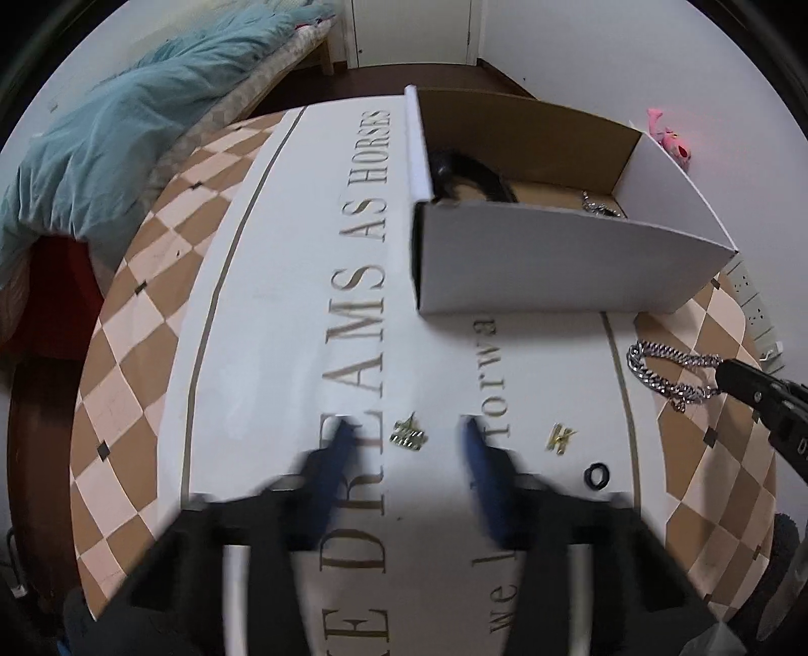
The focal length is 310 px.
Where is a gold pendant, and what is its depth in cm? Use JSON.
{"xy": [408, 433], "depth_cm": 12.7}
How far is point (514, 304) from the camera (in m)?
0.14
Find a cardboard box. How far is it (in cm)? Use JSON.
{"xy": [534, 254], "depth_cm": 10.8}
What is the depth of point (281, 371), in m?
0.14
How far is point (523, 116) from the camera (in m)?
0.15
